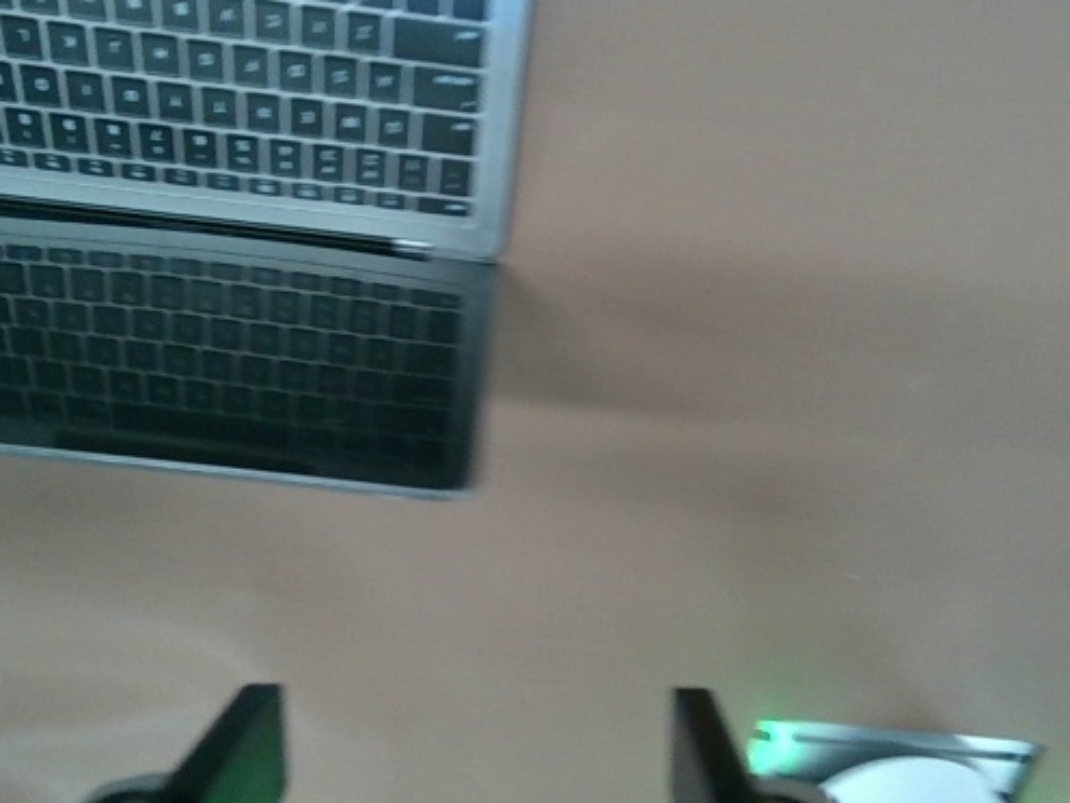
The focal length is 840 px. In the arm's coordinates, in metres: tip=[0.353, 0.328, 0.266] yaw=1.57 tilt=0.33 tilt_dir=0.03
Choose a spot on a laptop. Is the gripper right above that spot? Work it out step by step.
Laptop: at (180, 147)
Where the gripper would land: (503, 297)
Error right in the picture ~ -0.143 m
Error up in the picture ~ 0.075 m
Picture right, in the arm's axes = (cos(yaw), sin(yaw)) = (cos(1.57), sin(1.57)) = (0.001, 1.000)
Picture up, in the arm's axes = (-sin(yaw), cos(yaw)) = (-1.000, 0.001)
Move = error right * picture right + error up * picture up = -0.143 * (0.001, 1.000) + 0.075 * (-1.000, 0.001) = (-0.075, -0.143) m
Target = tip + move = (0.353, 0.328) + (-0.075, -0.143) = (0.278, 0.185) m
Distance to move = sqrt((-0.075)**2 + (-0.143)**2) = 0.161 m
Lined up (within 0.02 m)? 0.161 >= 0.02, so no
